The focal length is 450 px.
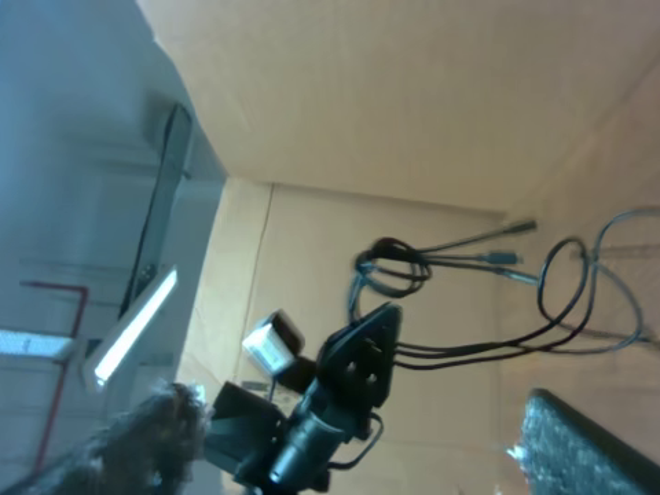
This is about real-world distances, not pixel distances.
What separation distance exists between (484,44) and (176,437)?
676 millimetres

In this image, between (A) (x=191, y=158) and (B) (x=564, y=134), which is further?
(A) (x=191, y=158)

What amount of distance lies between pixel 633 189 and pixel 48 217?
3238 millimetres

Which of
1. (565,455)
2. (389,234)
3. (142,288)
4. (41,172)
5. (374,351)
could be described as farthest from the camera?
(142,288)

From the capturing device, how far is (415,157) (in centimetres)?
96.0

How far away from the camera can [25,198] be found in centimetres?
280.5

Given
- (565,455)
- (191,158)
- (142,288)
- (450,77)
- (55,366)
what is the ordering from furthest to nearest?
(191,158) > (142,288) > (55,366) > (450,77) > (565,455)

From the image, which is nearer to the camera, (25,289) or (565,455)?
(565,455)

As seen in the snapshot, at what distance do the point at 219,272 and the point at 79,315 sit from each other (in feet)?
7.93

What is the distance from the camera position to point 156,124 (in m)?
3.56

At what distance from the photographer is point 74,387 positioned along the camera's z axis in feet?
10.24

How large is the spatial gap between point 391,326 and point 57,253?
3246 millimetres

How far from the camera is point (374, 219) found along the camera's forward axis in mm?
1260

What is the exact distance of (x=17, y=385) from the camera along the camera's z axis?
3.00m

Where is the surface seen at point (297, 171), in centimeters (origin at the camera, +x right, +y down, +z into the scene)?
(-7.6, -18.7, 110.3)

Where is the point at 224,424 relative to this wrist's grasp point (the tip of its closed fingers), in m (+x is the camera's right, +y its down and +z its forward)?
(-0.102, 0.126, 0.320)

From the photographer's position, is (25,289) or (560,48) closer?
(560,48)

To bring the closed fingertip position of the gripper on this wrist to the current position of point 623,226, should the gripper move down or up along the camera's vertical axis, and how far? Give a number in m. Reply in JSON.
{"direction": "up", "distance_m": 0.067}

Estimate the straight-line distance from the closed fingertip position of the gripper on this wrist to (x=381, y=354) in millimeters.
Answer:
299

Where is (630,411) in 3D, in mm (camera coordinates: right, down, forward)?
(419, 230, 586)

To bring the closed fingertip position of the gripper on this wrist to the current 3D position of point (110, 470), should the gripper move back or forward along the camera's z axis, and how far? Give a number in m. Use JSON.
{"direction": "back", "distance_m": 0.029}

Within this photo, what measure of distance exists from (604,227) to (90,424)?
3340mm

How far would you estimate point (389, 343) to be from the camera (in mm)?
385

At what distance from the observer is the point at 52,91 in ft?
8.87

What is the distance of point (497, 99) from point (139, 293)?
334.7 cm

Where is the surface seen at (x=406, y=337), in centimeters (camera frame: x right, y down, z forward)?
(20.4, 23.8, 116.9)

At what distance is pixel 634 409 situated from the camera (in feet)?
1.89
